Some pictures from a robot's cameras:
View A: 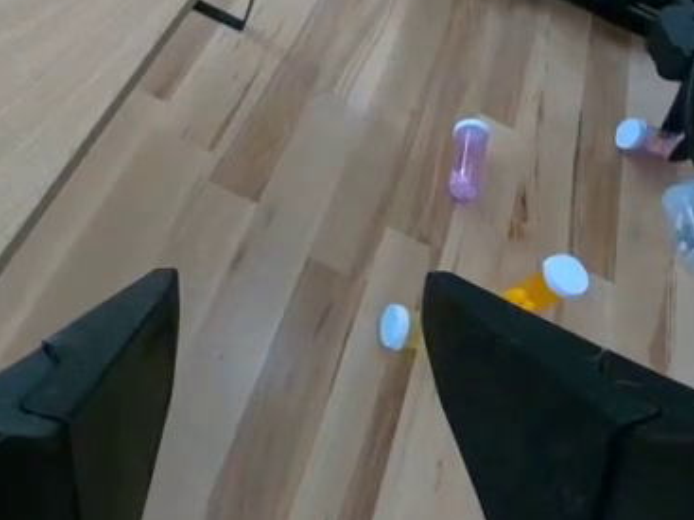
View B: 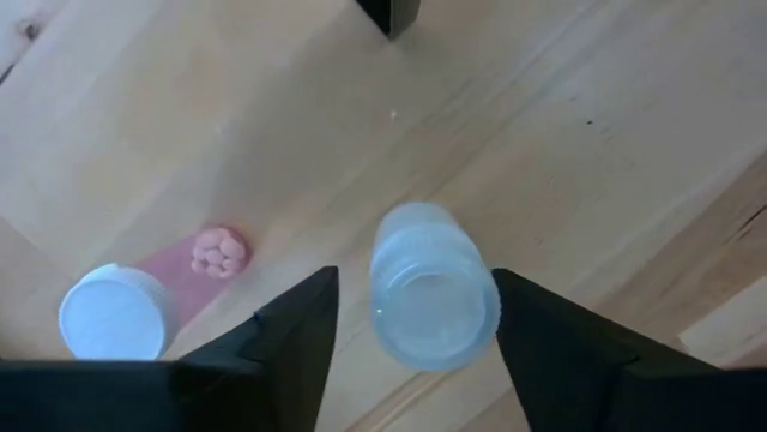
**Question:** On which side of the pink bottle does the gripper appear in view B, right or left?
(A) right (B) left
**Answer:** (A)

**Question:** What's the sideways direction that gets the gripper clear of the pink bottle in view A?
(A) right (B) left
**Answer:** (B)

